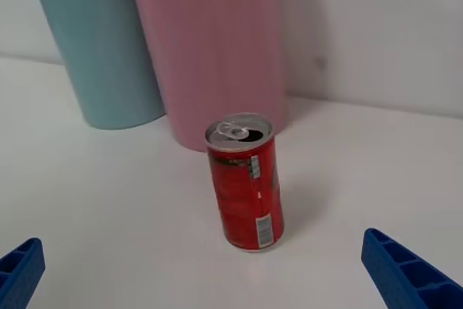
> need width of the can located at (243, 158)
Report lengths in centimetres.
4.9
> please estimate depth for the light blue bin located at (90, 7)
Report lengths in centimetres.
50.6
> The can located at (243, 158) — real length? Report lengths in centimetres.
11.0
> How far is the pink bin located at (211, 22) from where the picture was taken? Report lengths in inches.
16.7
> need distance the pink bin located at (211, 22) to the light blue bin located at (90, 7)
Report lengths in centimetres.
16.7
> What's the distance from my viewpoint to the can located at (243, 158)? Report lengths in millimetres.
307
